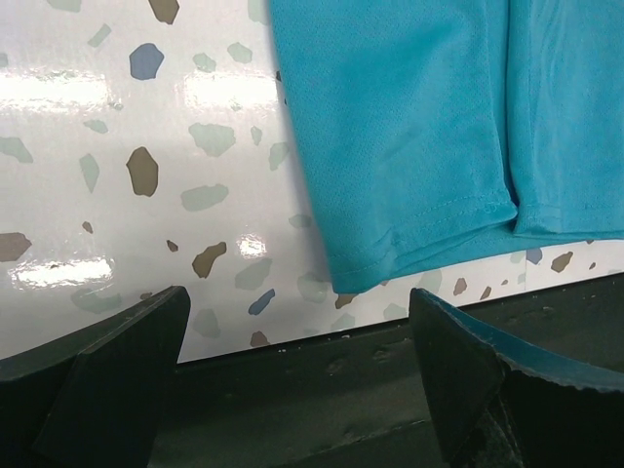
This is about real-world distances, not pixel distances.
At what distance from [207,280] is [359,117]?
0.104 m

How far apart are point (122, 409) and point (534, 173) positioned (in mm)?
211

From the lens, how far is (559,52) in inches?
8.39

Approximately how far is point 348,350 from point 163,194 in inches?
4.76

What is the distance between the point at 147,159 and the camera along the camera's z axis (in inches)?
6.34

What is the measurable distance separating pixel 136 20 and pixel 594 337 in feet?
1.073

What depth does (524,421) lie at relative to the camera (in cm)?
7.0

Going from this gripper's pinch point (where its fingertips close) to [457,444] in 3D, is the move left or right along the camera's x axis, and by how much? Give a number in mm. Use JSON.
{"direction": "right", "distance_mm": 46}

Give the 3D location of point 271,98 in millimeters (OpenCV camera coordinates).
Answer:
(-21, -63, 174)

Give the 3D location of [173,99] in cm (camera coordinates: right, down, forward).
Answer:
(-6.2, -5.9, 16.1)

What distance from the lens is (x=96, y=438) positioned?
0.286ft

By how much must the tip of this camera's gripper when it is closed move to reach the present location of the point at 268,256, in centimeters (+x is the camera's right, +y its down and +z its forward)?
(-1.6, -1.5, 3.6)

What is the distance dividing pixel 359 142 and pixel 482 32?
90mm

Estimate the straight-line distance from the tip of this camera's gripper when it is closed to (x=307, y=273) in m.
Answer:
0.044

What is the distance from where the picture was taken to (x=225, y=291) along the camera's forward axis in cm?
18.0

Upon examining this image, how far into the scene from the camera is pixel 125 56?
0.153 meters

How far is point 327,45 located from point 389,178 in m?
0.068

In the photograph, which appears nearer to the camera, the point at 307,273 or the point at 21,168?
the point at 21,168

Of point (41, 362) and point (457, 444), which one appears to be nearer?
point (41, 362)

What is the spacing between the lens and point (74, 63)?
14.8 cm

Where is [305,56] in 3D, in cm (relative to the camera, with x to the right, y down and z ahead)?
(-0.6, -8.1, 17.0)

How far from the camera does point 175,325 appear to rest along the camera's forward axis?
0.448 feet

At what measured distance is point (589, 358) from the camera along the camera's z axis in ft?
0.856

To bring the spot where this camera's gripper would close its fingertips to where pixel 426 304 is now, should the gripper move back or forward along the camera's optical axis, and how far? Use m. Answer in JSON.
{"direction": "back", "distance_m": 0.019}

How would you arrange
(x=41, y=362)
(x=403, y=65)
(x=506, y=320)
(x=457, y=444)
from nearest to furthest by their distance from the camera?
(x=41, y=362)
(x=457, y=444)
(x=403, y=65)
(x=506, y=320)

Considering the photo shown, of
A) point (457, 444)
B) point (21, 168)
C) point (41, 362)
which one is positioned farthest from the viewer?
point (21, 168)

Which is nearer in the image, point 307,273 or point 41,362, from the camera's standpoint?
point 41,362
